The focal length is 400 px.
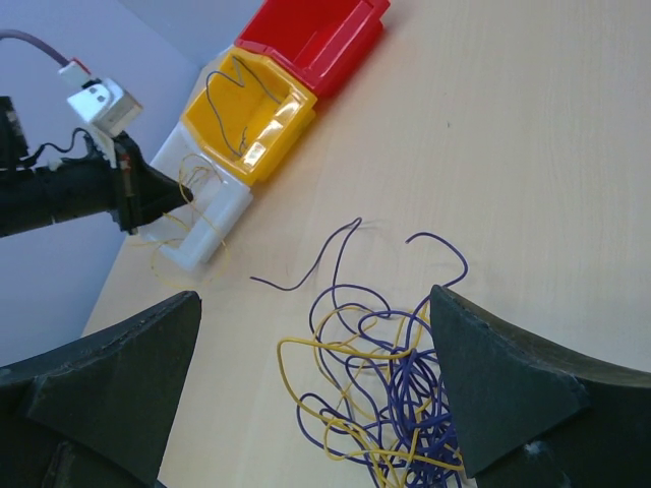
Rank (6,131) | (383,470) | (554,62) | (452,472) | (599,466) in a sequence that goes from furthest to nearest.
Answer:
(6,131)
(554,62)
(383,470)
(452,472)
(599,466)

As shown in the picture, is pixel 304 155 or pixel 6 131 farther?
pixel 304 155

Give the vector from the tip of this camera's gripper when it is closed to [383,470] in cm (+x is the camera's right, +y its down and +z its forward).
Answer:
(3.8, 11.1, 8.4)

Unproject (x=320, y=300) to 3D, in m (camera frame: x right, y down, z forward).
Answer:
(-0.005, 0.044, 0.331)

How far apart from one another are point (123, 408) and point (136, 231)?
1.265 ft

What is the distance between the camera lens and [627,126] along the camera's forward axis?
0.739 feet

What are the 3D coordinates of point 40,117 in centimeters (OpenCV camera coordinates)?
(-50.8, -22.9, 70.2)

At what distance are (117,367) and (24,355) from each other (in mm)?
760

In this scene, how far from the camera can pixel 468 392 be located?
10.9cm

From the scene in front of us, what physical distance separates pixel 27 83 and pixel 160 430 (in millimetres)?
822

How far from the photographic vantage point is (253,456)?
307mm

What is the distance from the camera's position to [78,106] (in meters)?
0.35

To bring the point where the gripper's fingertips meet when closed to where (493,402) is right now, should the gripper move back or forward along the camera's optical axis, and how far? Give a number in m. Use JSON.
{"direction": "back", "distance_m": 0.057}

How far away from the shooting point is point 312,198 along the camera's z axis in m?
0.40

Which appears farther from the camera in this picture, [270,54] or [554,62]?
[270,54]

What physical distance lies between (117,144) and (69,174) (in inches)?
2.15

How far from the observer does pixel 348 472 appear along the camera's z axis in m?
0.25

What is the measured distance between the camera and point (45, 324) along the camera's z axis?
69.2 cm

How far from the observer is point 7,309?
0.66 m

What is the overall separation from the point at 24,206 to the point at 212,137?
25.3cm

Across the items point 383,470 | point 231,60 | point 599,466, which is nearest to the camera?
point 599,466

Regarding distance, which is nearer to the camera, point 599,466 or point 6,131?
point 599,466

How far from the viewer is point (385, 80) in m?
0.40

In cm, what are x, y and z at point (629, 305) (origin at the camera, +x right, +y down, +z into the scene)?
(14.4, 2.8, 19.0)

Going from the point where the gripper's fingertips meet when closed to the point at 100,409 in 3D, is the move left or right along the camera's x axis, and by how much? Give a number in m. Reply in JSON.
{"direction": "left", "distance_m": 0.043}

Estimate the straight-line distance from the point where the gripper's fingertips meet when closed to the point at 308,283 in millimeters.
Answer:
202

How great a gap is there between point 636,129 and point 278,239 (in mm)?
297
